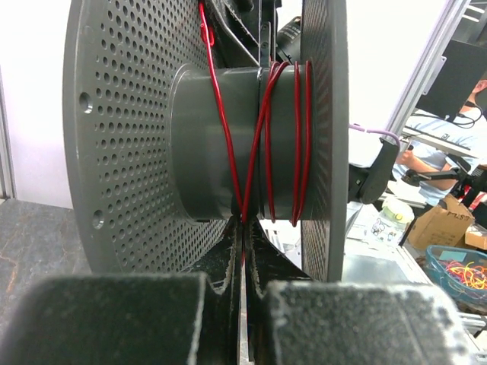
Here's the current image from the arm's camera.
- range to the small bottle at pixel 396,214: 99.6cm.
